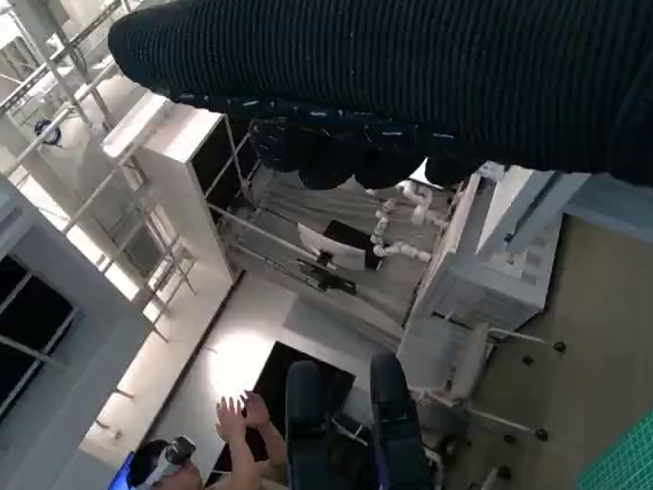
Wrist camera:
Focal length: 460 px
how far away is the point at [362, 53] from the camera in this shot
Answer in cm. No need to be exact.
It's roughly 7 cm from the lens.
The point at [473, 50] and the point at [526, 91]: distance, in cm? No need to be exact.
About 1 cm.
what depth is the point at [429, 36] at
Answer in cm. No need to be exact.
6 cm from the camera.
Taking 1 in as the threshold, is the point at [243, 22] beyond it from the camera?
Yes
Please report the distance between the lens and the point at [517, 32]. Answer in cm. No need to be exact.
It's about 6 cm away.
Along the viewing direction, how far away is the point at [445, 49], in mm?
Its depth is about 63 mm.
